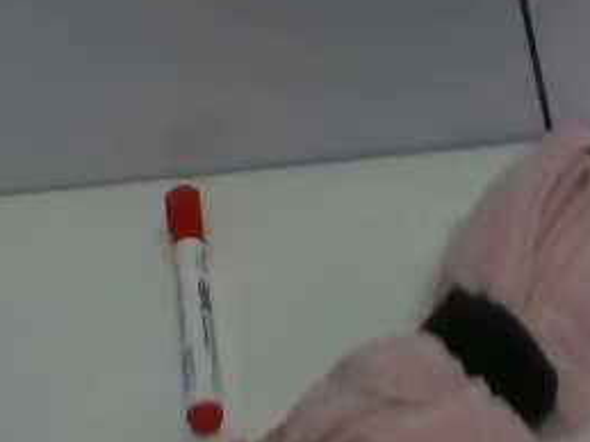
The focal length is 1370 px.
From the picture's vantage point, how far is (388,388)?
49.1 cm

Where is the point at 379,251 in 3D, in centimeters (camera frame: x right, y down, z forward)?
(4.0, 1.5, 65.4)

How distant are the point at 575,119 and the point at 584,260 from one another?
15.5 centimetres

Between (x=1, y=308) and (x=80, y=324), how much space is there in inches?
1.97

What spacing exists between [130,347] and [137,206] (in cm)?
9.8

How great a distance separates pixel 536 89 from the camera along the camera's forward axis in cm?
65.5

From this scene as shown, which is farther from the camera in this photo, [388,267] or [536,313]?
[388,267]

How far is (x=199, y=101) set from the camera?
680mm

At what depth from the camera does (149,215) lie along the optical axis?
715 mm

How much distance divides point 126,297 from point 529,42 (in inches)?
8.97

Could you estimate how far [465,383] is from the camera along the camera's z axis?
0.495 metres

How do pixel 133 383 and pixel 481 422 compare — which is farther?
pixel 133 383

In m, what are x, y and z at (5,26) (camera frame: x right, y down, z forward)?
(-0.134, -0.090, 0.659)

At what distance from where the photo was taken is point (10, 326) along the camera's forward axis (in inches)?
26.93

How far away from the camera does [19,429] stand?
631 mm

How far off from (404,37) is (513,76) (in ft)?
0.185

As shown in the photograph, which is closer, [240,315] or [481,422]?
[481,422]

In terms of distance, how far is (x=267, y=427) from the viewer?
1.945 ft

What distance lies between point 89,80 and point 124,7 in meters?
0.051

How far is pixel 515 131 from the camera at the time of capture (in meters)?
0.674

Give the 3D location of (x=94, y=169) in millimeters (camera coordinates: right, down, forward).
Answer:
(-104, -26, 728)
